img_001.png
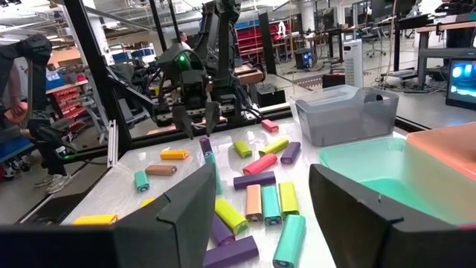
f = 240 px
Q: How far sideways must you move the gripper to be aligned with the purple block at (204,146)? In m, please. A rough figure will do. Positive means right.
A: -0.07
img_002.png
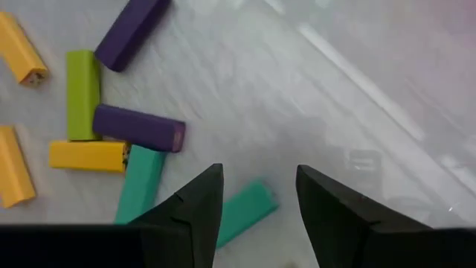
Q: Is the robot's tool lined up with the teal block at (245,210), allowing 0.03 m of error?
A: no
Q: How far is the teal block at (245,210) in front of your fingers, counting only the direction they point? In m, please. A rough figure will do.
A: 0.04
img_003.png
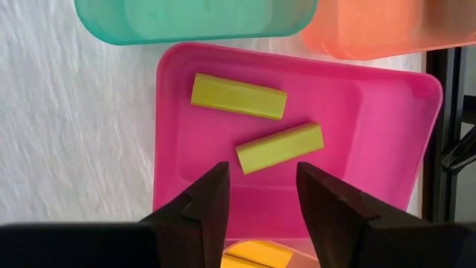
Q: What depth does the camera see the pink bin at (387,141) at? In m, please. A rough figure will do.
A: 0.20
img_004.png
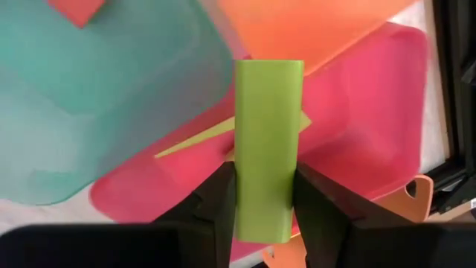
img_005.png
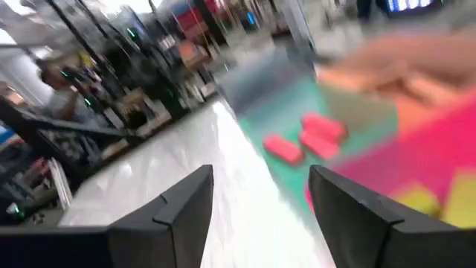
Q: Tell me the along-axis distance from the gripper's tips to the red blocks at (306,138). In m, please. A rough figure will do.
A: 0.21
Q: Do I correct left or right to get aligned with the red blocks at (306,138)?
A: right
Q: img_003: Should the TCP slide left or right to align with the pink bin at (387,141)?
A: right
